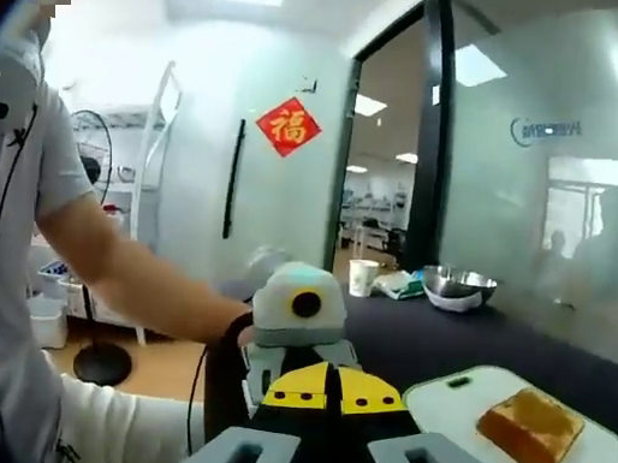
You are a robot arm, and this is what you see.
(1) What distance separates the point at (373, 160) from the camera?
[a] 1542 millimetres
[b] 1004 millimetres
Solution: [a]
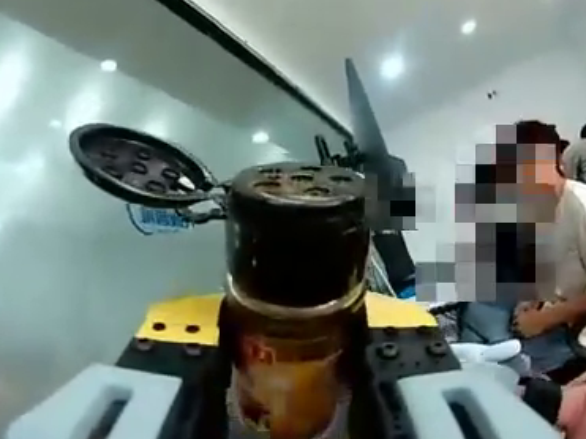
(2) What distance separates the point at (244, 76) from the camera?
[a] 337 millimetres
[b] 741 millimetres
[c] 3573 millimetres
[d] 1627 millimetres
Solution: [d]
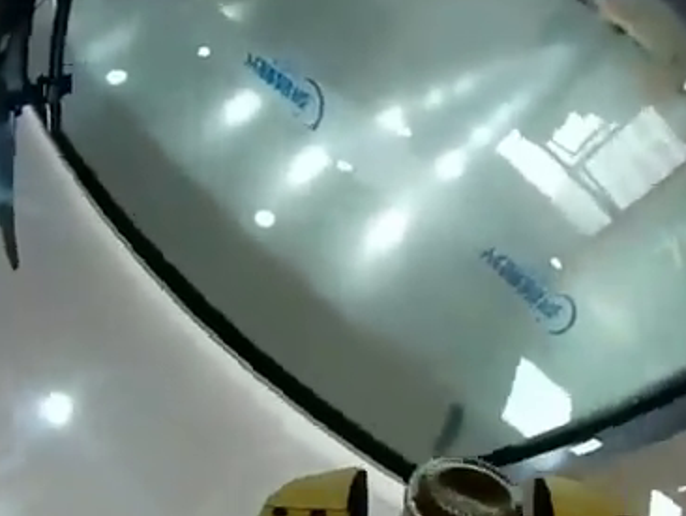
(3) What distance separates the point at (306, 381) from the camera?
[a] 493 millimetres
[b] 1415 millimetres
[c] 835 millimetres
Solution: [b]
